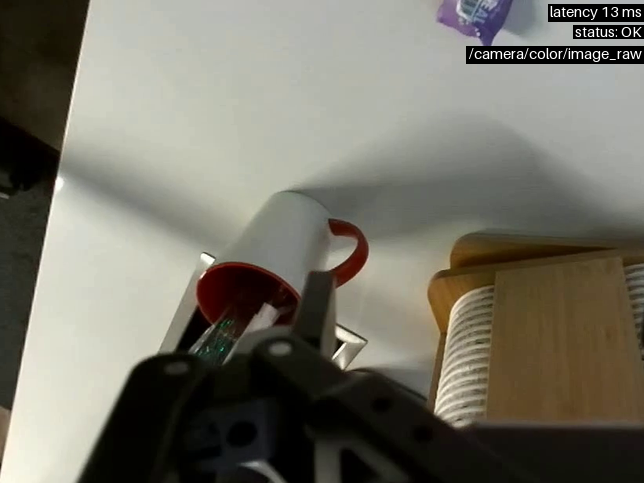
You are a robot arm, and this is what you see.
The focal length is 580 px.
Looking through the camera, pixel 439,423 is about 87 mm away.
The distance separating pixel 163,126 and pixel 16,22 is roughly 1282 mm.
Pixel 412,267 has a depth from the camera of 513 mm.
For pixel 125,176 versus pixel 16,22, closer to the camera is pixel 125,176.
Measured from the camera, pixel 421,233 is 487 mm away.
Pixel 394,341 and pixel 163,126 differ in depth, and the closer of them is pixel 163,126.
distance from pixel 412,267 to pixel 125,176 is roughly 274 mm
